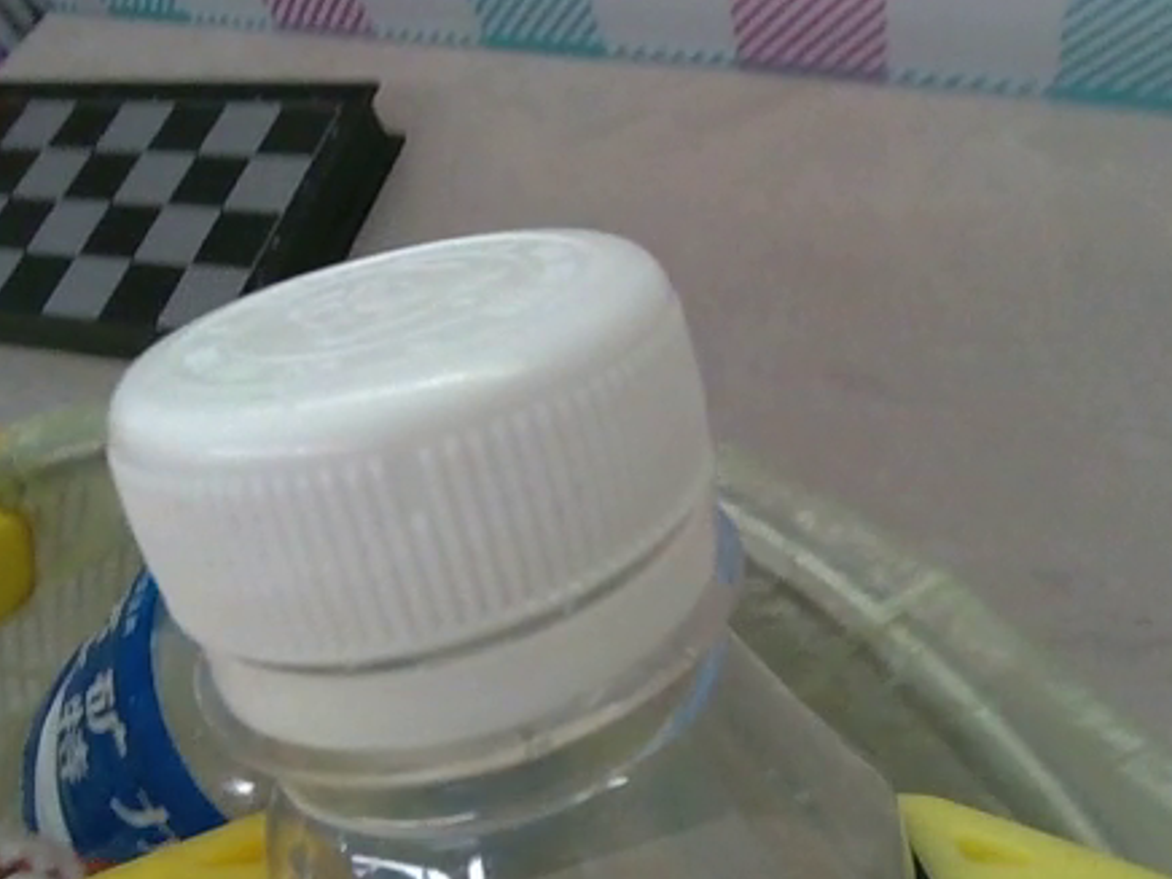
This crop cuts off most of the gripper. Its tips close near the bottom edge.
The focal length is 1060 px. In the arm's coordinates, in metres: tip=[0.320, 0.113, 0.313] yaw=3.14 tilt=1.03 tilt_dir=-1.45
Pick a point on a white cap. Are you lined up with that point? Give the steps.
White cap: pixel (415, 469)
Going straight down, the gripper lands at: (614, 856)
Error right in the image ≈ 0.001 m
Error up in the image ≈ 0.008 m
Image right, in the arm's axes = (cos(yaw), sin(yaw)) = (cos(3.14), sin(3.14)) = (-1.000, 0.002)
Image up, in the arm's axes = (-sin(yaw), cos(yaw)) = (-0.002, -1.000)
Move = error right × image right + error up × image up = 0.001 × (-1.000, 0.002) + 0.008 × (-0.002, -1.000) = (-0.001, -0.008) m
Target = tip + move = (0.320, 0.113) + (-0.001, -0.008) = (0.319, 0.105) m
Length of the move = √((-0.001)² + (-0.008)²) = 0.008 m
Lined up (within 0.02 m)? 0.008 < 0.02, so yes
